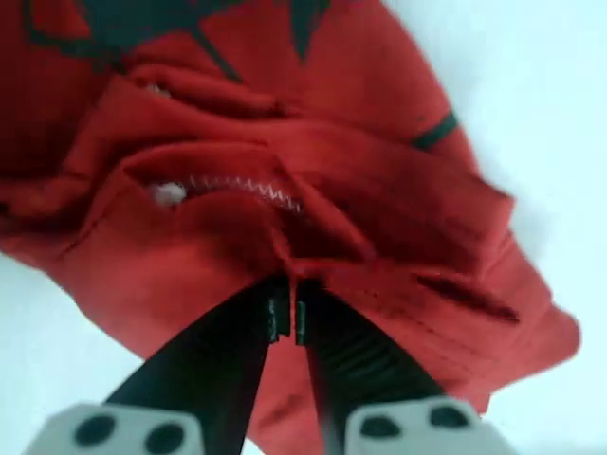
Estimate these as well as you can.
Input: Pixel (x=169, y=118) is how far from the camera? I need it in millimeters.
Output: It's about 115mm away.
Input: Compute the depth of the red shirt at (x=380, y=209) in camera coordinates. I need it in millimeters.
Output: About 127mm.
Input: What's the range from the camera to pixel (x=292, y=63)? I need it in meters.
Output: I'd say 0.114m.
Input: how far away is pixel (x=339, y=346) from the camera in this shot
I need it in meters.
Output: I'd say 0.101m.
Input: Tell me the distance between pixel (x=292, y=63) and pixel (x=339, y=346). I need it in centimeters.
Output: Roughly 7.4cm.
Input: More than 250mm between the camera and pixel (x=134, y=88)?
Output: nope
